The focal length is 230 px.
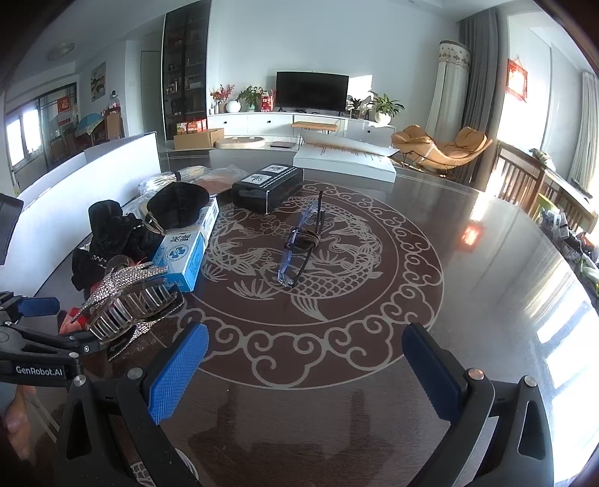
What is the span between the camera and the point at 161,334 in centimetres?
15.0

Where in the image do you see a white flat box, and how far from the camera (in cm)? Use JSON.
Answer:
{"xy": [344, 157], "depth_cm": 43.1}

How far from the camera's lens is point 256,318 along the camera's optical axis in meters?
0.17

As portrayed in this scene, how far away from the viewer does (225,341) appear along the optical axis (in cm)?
15.4

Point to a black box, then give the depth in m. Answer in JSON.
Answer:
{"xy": [268, 187], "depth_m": 0.275}

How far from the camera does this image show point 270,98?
2348 mm

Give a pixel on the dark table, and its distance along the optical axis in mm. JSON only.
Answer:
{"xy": [468, 300], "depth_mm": 195}

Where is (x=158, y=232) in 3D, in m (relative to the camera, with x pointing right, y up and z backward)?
(-0.145, 0.025, -0.199)

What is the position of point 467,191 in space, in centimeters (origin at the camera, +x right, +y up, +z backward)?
(42.0, 16.7, -46.3)

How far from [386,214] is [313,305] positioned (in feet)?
0.65

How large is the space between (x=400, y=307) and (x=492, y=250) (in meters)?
0.24

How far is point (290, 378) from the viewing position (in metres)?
0.14

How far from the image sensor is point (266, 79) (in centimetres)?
229.2

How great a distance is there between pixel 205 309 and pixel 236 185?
176 mm

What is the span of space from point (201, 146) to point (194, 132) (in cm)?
21.9

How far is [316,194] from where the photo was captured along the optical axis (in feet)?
1.13

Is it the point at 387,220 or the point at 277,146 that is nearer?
the point at 387,220

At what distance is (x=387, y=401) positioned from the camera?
12.5 centimetres

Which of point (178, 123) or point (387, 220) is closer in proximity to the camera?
point (387, 220)
